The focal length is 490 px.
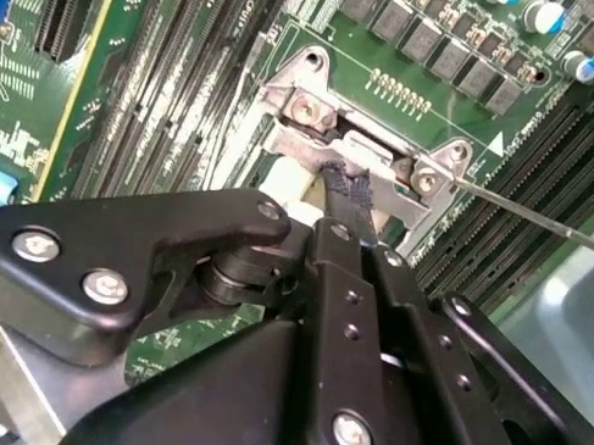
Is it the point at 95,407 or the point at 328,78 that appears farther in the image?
the point at 328,78

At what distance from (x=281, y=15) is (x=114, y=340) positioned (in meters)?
0.106

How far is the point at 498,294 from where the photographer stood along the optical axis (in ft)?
0.608

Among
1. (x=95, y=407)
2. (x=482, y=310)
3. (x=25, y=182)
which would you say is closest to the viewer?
(x=95, y=407)

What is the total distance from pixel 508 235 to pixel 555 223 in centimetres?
5.9

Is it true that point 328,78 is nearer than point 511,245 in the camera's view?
Yes

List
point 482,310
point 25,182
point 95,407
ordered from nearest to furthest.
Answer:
point 95,407, point 25,182, point 482,310

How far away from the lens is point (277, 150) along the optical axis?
0.501ft

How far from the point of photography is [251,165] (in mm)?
159

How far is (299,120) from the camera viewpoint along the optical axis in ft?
0.485

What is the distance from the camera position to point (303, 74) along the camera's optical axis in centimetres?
14.6

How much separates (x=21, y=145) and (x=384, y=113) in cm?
12.0

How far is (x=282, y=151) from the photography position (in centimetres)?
15.3

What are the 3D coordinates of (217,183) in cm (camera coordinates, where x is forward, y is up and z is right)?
(16.3, 1.3, -2.7)

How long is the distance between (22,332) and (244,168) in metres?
0.101

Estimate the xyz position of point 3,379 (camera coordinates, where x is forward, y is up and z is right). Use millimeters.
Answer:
(69, -23, -42)

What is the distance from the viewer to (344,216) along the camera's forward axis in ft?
0.436

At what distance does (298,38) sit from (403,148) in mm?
45

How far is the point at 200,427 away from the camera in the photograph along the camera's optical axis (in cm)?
6.1

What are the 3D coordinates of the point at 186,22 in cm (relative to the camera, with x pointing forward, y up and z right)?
(13.9, 5.7, -3.2)

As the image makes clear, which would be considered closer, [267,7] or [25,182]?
[267,7]

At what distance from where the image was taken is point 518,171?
15.9 cm
